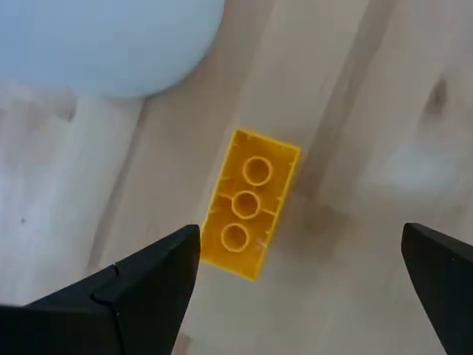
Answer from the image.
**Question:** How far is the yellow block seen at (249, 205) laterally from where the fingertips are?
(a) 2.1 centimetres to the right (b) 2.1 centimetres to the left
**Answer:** (b)

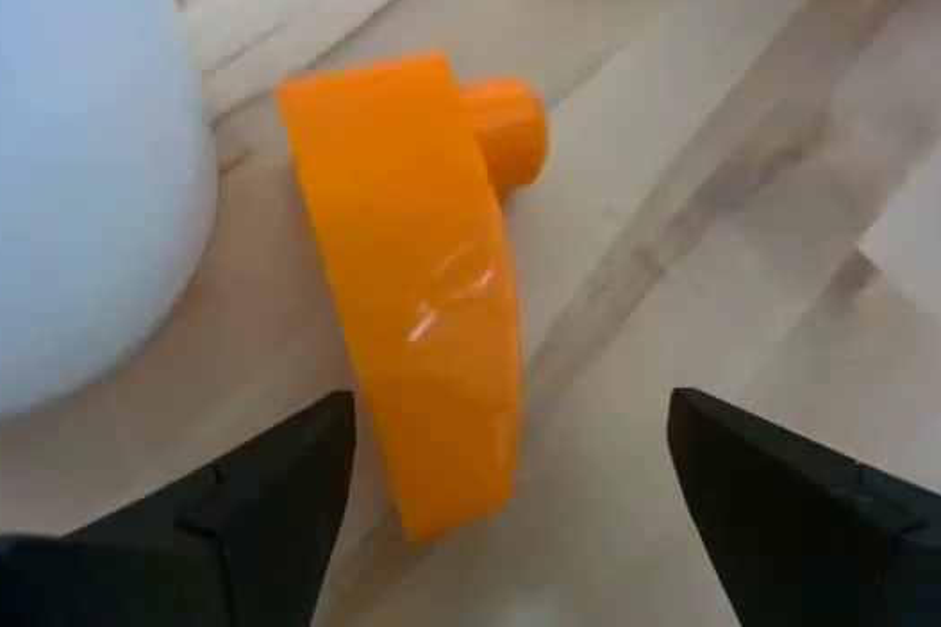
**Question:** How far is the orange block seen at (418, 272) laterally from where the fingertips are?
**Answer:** 1.9 centimetres to the left

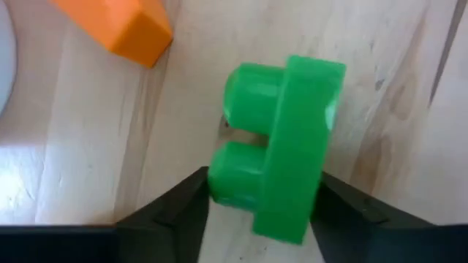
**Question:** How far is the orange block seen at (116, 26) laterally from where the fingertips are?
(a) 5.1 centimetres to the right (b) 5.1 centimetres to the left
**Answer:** (b)

